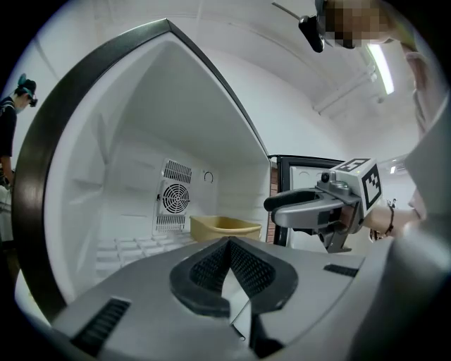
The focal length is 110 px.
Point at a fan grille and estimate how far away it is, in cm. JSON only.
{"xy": [175, 198], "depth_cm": 26.7}
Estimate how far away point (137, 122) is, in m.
0.164
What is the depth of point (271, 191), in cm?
32.2
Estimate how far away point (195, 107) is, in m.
0.144
